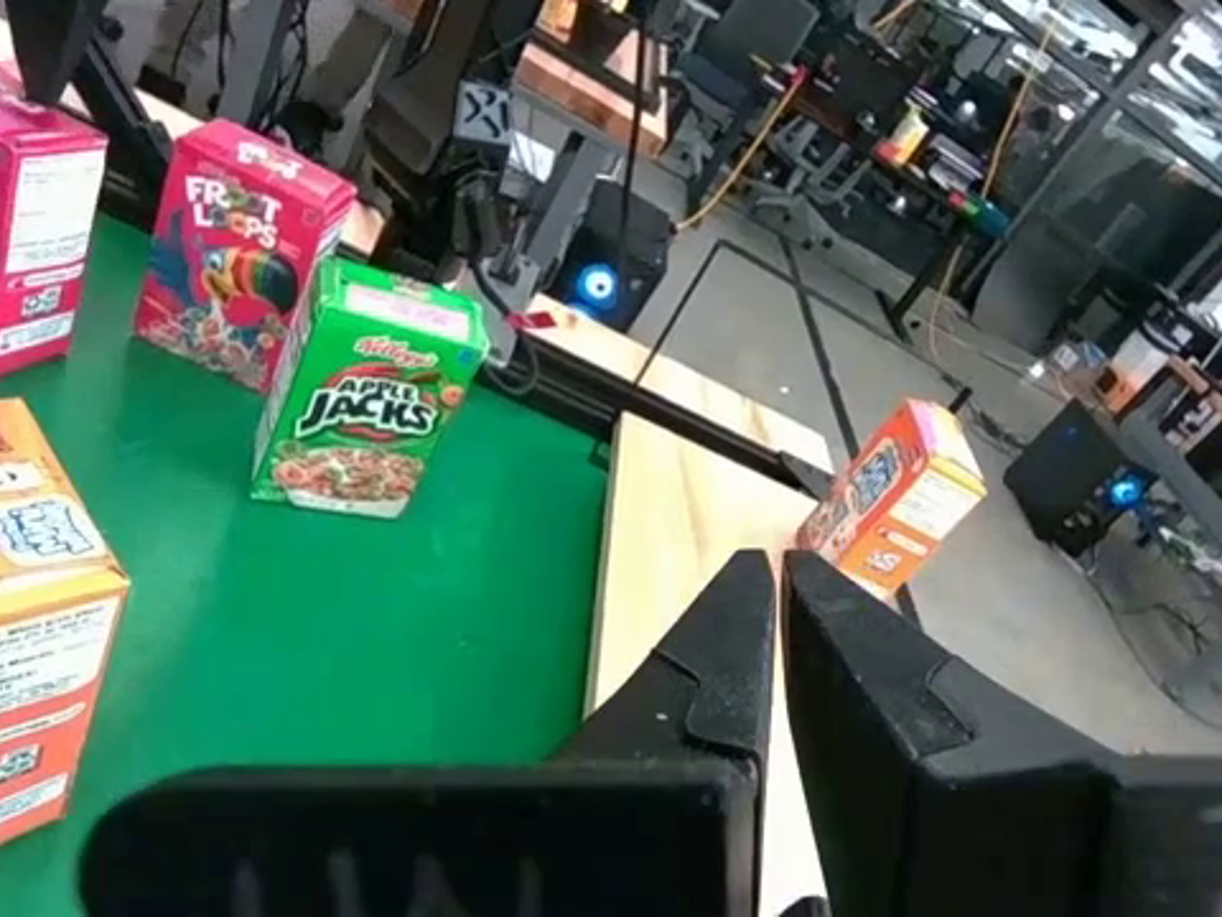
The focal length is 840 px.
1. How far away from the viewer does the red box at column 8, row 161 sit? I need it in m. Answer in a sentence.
The range from the camera to the red box at column 8, row 161 is 0.320 metres.
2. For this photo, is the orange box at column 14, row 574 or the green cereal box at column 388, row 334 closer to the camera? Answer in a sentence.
Weighing the orange box at column 14, row 574 against the green cereal box at column 388, row 334 for camera distance, the nearer is the orange box.
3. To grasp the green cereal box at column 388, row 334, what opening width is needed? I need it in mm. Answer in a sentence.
Width-wise, the green cereal box at column 388, row 334 comes in at 74 millimetres.
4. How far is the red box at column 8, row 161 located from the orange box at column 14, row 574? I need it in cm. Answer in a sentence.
The distance from the red box at column 8, row 161 to the orange box at column 14, row 574 is 22.1 centimetres.
